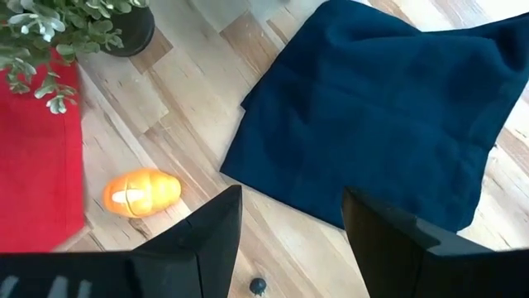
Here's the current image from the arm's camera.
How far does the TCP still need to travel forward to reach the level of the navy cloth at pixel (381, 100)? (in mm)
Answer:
149
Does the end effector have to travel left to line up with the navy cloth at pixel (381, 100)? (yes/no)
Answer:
no
